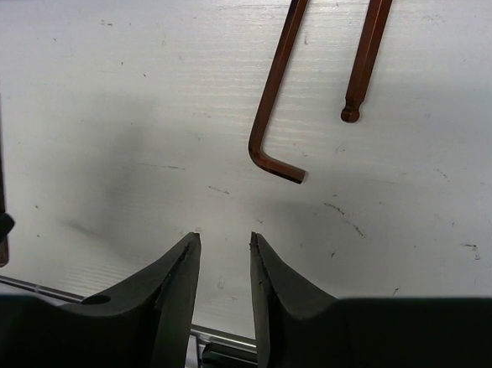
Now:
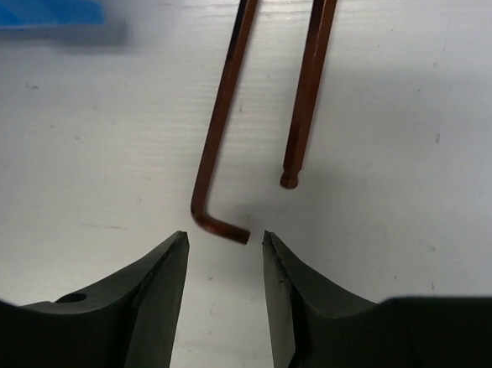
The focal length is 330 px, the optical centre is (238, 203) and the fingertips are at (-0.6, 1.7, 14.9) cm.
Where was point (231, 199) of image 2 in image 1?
[289, 136]
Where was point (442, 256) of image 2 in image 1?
out of view
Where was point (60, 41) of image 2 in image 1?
out of view
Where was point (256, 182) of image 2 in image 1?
[316, 117]
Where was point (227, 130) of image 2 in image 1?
[291, 63]
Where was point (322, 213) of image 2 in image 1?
[382, 150]
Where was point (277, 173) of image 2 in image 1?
[338, 107]
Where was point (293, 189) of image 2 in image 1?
[354, 122]
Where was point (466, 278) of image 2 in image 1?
out of view
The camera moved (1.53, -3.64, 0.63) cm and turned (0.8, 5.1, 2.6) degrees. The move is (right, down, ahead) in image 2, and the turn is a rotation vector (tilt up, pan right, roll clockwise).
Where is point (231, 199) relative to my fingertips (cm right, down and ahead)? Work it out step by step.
Same point in image 1: (289, 136)
Lens distortion: small
Corrected for the turn = (289, 136) rotated by (-0.8, -5.1, -2.6) degrees = (256, 140)
Shift in y = 140 - 199 = -59 px
Pixels from centre = 140 - 203 = -63 px
Depth = (focal length · move down - pixels from centre · move ahead) / shift = (330 · (-3.64) - (-63) · 0.63) / (-59) = (-1201.2 - (-39.69)) / (-59) = -1161.51 / (-59) = 19.7 cm
Right of the camera = (x - centre x) · depth / focal length = (231 - 238) · 19.7 / 330 = -0.4 cm
Down from the camera = (y - centre y) · depth / focal length = (199 - 203) · 19.7 / 330 = -0.2 cm
From the fingertips = (right, down, depth) - fingertips = (-0.4, -0.2, 19.7) - (-0.6, 1.7, 14.9) = (0.2, -1.9, 4.8) cm
Would the fingertips close on that exact spot? no
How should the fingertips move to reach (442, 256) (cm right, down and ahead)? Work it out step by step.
Same point in image 1: out of view, so can't triangulate
Depth by eye ≈ 19.0 cm
Right of the camera ≈ 11.9 cm
Down from the camera ≈ 3.1 cm
From the fingertips = (right, down, depth) - fingertips = (11.9, 3.1, 19.0) - (-0.6, 1.7, 14.9) = (12.5, 1.4, 4.1) cm
Would the fingertips close on that exact spot? no
